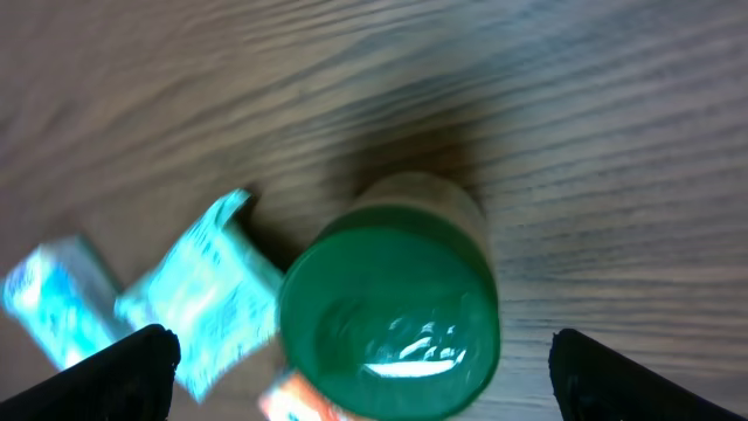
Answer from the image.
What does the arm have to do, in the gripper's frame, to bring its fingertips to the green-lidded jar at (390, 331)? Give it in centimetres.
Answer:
right 0.5 cm; up 0.3 cm; forward 0.3 cm
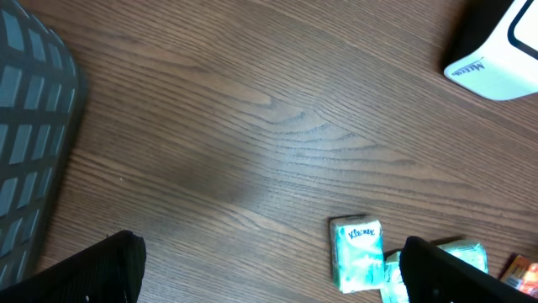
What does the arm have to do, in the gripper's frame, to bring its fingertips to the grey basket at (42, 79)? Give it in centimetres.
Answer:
left 15.3 cm; up 3.6 cm; forward 11.3 cm
